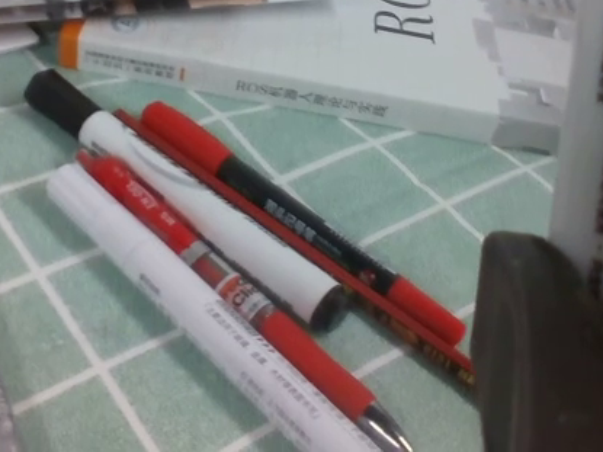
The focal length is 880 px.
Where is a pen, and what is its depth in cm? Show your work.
Position in the image: (169, 124)
Opposite edges: (147, 107), (462, 337)
Size in pixels = √((462 - 147)² + (337 - 107)²) = 390 px
Physical size ≈ 14.2 cm
Depth = focal length · physical size / size in pixels = 880 · 14.2 / 390 = 32.0 cm
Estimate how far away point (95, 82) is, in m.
0.35
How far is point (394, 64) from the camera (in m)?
0.38
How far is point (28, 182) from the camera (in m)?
0.30
